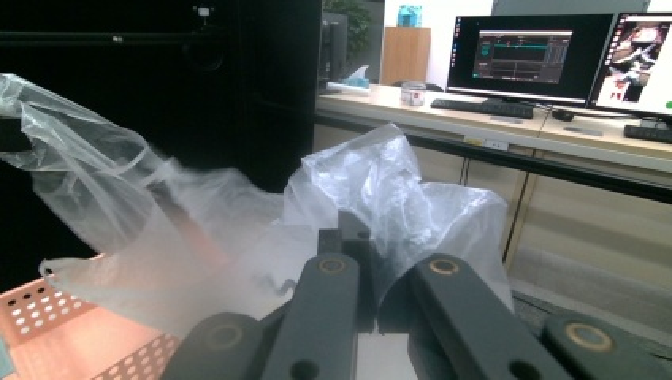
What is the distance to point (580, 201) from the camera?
4.263 ft

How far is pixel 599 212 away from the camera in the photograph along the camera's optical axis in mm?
1275

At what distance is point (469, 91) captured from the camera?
176.8 cm

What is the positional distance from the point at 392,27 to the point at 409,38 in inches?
10.05

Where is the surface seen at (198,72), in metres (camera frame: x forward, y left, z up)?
(1.567, 0.623, 0.537)

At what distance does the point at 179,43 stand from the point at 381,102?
3.096 ft

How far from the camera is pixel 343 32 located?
222.8 cm

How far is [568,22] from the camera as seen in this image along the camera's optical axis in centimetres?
142.6

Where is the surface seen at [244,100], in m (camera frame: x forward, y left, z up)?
(1.599, 0.420, 0.414)

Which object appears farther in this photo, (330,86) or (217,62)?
(330,86)

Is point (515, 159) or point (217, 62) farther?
point (217, 62)

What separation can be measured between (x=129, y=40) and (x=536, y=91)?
1.703 metres

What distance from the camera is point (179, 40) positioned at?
1.389 meters

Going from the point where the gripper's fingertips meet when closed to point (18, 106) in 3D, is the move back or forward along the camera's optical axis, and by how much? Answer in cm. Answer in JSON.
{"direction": "forward", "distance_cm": 10.9}

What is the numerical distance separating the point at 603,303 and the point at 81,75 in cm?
223.2

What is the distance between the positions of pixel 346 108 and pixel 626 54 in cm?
115.7

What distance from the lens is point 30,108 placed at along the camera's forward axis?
8.71 inches

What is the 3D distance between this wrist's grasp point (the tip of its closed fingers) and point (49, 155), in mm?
224

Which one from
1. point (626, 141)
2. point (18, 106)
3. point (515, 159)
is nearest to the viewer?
point (18, 106)

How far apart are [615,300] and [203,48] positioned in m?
2.120

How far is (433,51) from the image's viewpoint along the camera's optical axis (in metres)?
3.853

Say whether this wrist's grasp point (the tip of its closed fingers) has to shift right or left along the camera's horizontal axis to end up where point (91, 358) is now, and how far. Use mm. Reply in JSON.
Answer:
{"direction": "left", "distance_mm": 331}

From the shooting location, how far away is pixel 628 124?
1.332 metres

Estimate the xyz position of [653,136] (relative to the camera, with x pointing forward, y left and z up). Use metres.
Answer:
(1.201, -1.118, 0.185)

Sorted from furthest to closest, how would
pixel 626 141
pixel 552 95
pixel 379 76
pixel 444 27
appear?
pixel 379 76 > pixel 444 27 > pixel 552 95 > pixel 626 141

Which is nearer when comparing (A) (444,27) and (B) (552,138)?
(B) (552,138)

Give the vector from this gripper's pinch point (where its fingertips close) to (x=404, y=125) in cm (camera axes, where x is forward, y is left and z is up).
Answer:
(148.1, -31.3, 30.1)
